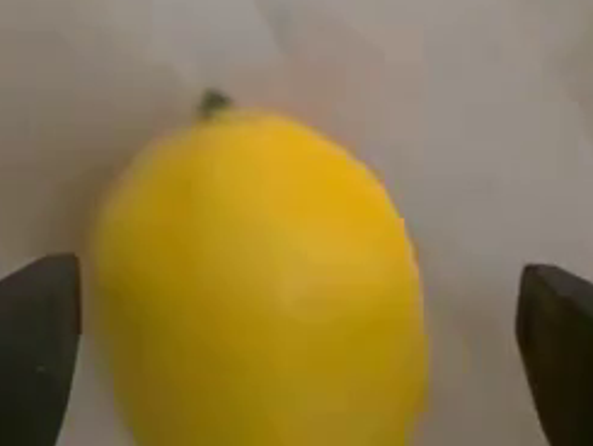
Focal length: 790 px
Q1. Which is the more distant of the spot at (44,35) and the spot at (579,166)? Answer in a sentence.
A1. Comparing the spot at (44,35) with the spot at (579,166), the object at greater depth is the spot at (579,166).

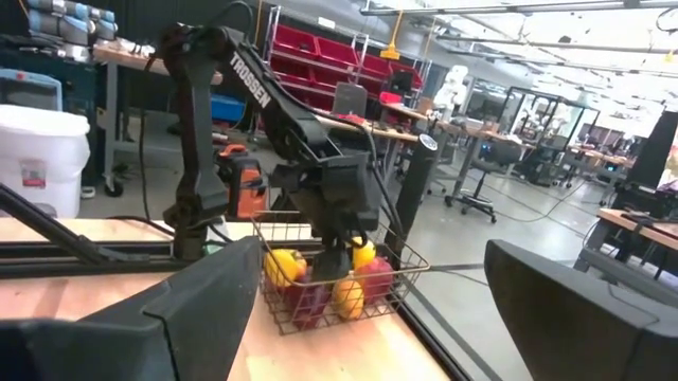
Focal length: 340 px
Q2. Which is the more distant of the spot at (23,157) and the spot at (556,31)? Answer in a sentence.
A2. Comparing the spot at (23,157) with the spot at (556,31), the object at greater depth is the spot at (556,31).

